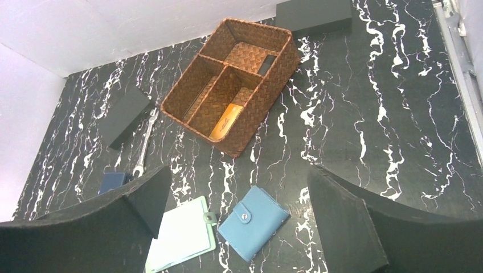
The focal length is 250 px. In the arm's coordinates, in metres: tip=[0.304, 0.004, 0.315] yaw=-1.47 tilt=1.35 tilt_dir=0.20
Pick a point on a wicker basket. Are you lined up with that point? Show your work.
Wicker basket: at (220, 82)
Where the gripper would land, going straight down: (312, 226)
Error right in the image ≈ -0.136 m
Error up in the image ≈ 0.279 m
Image right, in the arm's axes = (cos(yaw), sin(yaw)) = (cos(-1.47), sin(-1.47)) = (0.101, -0.995)
Image up, in the arm's axes = (-sin(yaw), cos(yaw)) = (0.995, 0.101)
Move = error right * image right + error up * image up = -0.136 * (0.101, -0.995) + 0.279 * (0.995, 0.101) = (0.264, 0.163) m
New position = tip + move = (0.304, 0.004) + (0.264, 0.163) = (0.568, 0.167) m
Distance to move = sqrt(0.264^2 + 0.163^2) = 0.310 m
Lined up (within 0.02 m)? 0.310 >= 0.02, so no
